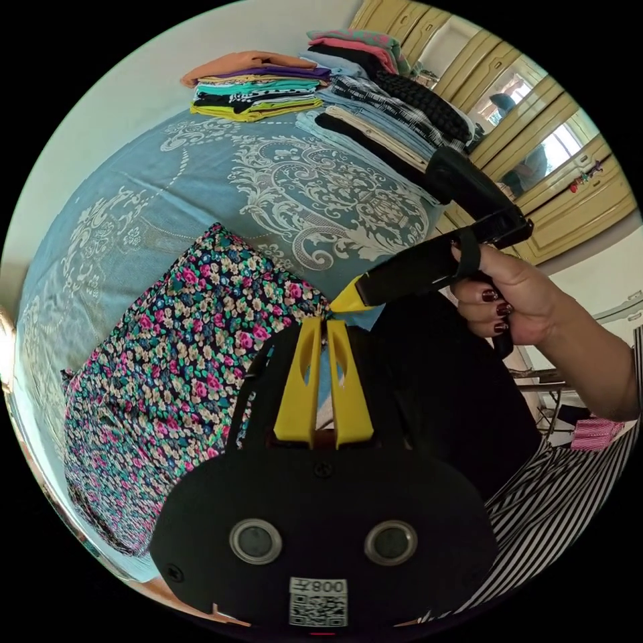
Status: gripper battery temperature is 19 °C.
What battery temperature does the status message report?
The status message reports a gripper battery temperature of 19 °C.
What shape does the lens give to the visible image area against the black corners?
A circular, fisheye shape
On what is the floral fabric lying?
On a blue patterned bed covering
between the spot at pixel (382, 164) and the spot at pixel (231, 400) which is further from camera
spot at pixel (382, 164)
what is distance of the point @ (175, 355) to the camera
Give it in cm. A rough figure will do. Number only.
17
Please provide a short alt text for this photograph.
A gripper with yellow tips holds floral fabric on a bed near stacks of folded clothes.
